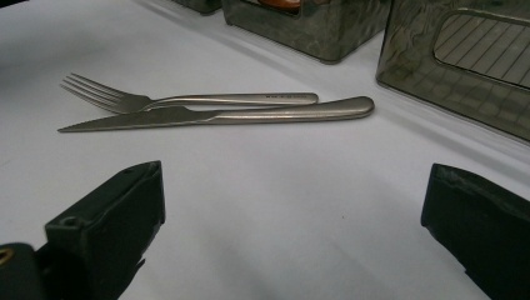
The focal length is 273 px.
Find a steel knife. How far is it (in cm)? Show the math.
Pixel: (219, 115)
Opposite edges: (80, 122), (374, 107)
Apparent size = sqrt((374 - 80)**2 + (122 - 107)**2) = 294 px
Actual size ~ 21.6 cm
Distance = focal length * actual size / apparent size = 273 * 21.6 / 294 = 20.1 cm
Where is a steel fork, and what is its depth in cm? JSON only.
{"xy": [239, 99], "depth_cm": 20.2}
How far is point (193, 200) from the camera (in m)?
0.151
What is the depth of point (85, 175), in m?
0.173
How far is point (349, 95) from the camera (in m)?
0.197
